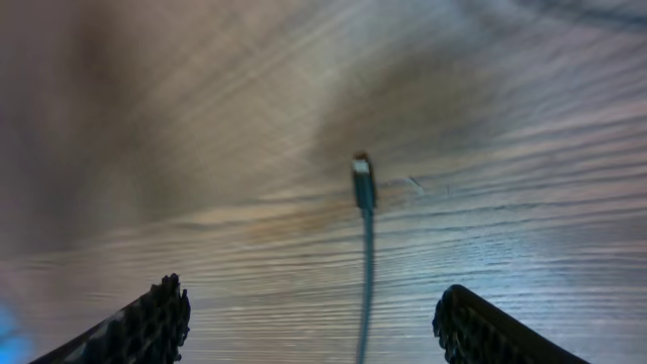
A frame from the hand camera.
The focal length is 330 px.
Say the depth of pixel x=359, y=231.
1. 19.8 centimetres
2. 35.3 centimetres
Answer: 1. 19.8 centimetres
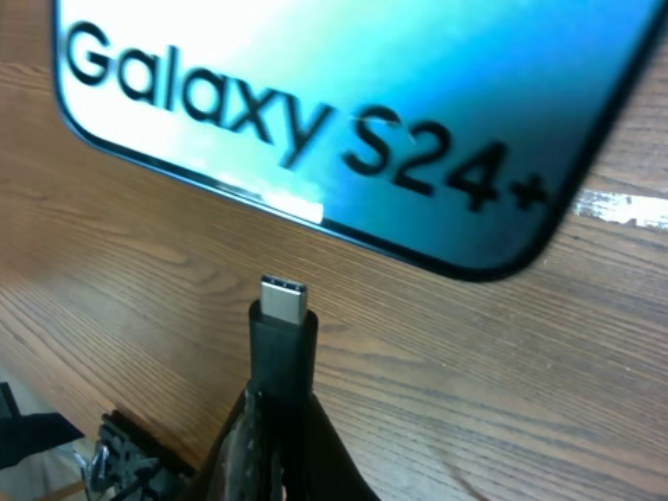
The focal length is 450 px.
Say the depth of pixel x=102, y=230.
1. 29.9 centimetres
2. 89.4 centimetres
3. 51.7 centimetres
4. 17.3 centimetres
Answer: 3. 51.7 centimetres
